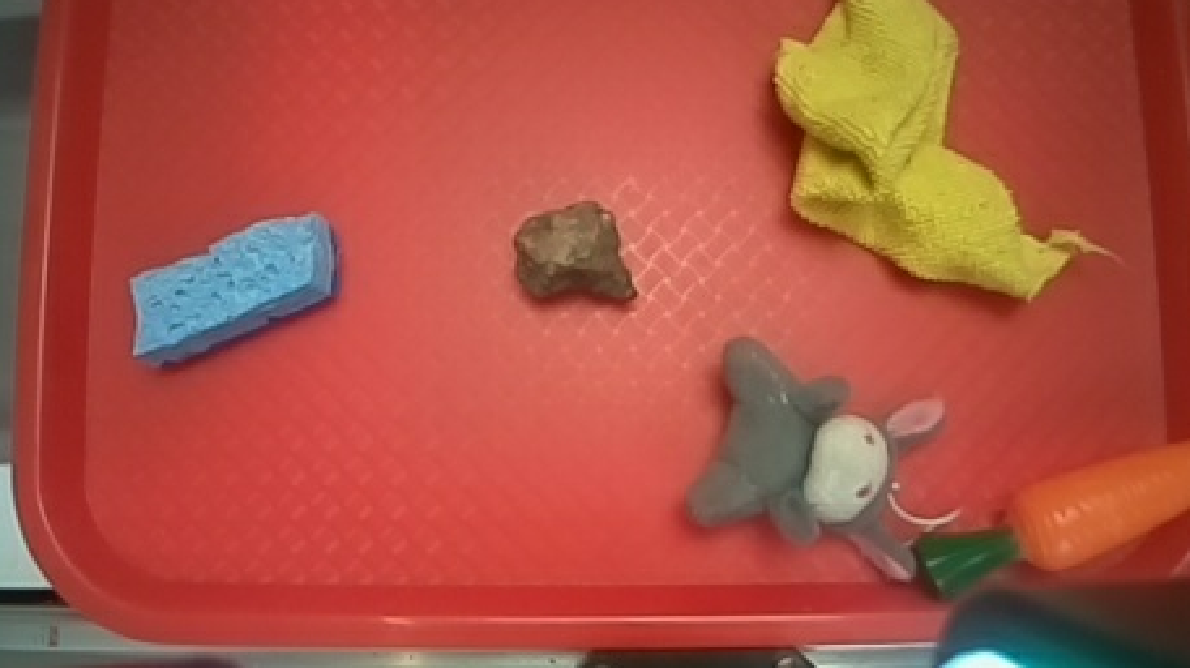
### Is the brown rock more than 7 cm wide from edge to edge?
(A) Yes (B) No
(B) No

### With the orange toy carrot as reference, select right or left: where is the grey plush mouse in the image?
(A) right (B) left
(B) left

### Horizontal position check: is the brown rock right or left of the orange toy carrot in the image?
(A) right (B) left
(B) left

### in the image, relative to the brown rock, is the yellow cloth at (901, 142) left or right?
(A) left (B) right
(B) right

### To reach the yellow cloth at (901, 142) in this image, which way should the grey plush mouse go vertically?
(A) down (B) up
(B) up

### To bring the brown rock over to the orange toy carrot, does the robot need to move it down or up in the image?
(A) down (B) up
(A) down

